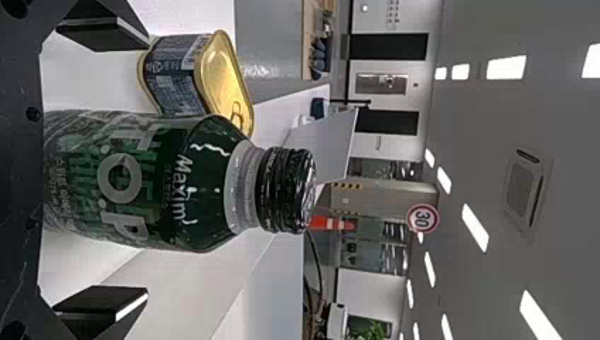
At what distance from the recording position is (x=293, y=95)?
1.055m

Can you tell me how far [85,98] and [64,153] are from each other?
0.060m

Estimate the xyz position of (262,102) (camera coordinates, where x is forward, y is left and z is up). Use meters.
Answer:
(0.786, 0.097, 0.170)

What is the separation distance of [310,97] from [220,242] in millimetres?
1225

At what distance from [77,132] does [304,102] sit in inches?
44.35

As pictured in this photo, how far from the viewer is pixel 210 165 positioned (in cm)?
12.3

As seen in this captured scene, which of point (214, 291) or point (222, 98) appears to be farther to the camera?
point (222, 98)

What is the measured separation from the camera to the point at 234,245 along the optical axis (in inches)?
9.46

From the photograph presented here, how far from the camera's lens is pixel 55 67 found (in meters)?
0.156

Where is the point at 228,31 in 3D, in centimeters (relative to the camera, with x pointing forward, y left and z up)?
(34.0, 8.0, 15.3)

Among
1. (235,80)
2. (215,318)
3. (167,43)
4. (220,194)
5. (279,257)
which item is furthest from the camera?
(279,257)

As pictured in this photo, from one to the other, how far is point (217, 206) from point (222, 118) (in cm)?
4.4

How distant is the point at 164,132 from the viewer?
126mm

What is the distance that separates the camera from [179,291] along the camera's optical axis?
0.191 m

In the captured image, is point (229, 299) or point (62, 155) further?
point (229, 299)

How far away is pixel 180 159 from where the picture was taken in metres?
0.120

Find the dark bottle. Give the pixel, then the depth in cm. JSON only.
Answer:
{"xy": [142, 182], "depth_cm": 12.0}

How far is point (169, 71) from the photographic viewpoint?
204 millimetres
